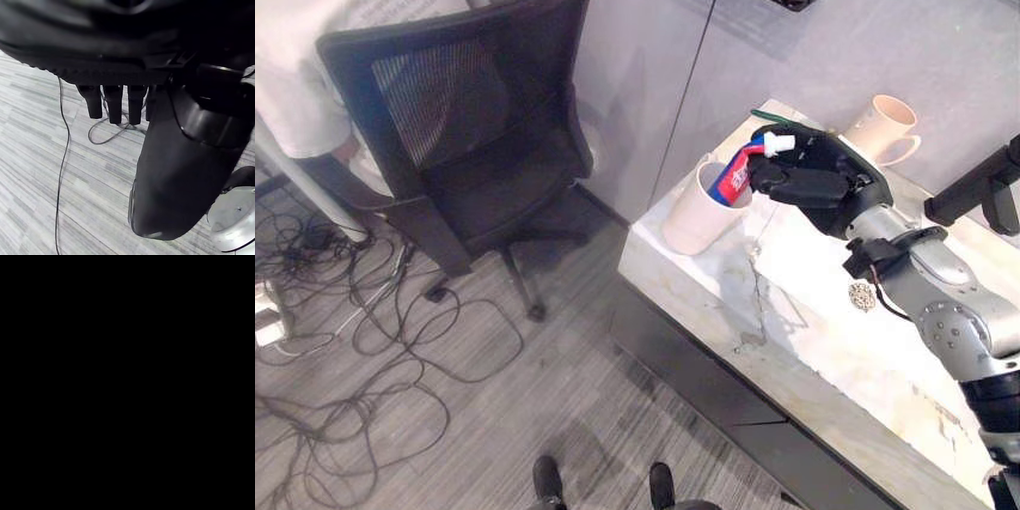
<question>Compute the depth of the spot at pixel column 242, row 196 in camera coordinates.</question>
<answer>23.7 centimetres.</answer>
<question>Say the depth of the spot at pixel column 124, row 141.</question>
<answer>It's roughly 66.9 centimetres from the lens.</answer>
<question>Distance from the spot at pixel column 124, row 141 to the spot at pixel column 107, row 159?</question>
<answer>Roughly 10.8 centimetres in a straight line.</answer>
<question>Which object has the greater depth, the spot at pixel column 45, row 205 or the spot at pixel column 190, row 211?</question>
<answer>The spot at pixel column 45, row 205 sits farther back.</answer>
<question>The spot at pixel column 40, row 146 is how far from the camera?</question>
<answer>The camera is 88.6 centimetres from the spot at pixel column 40, row 146.</answer>
